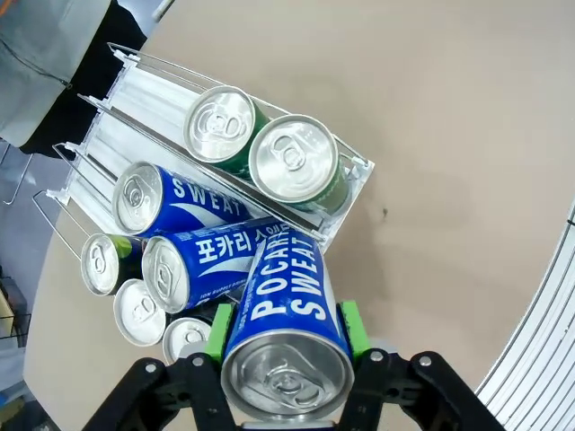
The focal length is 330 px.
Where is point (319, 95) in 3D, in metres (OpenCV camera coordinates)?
(0.034, -0.131, 0.327)

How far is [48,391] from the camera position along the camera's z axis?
415mm

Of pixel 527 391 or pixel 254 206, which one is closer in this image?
pixel 254 206

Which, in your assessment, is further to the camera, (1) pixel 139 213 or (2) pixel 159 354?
(2) pixel 159 354

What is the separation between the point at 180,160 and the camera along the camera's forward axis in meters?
0.360

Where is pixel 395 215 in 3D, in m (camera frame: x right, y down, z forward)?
(0.104, -0.003, 0.301)

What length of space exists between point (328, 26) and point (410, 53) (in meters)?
0.100

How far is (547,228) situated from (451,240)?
115mm

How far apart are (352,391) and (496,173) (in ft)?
0.942

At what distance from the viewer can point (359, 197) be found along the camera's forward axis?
0.310 meters

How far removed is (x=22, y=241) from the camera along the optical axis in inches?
65.86

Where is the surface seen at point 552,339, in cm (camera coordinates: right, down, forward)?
(40.7, 18.6, 34.9)

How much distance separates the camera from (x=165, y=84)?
1.229ft

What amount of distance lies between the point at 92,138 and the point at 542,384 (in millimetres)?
783

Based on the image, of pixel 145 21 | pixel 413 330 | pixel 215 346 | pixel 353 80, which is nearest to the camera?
pixel 215 346

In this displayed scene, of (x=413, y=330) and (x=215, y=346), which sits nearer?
(x=215, y=346)

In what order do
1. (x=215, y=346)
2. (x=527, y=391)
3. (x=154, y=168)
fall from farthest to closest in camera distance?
1. (x=527, y=391)
2. (x=154, y=168)
3. (x=215, y=346)

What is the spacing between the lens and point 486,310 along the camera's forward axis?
27.1 centimetres

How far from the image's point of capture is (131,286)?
0.224 metres

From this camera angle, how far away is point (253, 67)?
0.348m

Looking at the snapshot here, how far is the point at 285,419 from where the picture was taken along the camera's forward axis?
0.110 metres

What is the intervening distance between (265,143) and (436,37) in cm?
26.8

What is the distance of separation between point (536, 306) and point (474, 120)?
0.299m
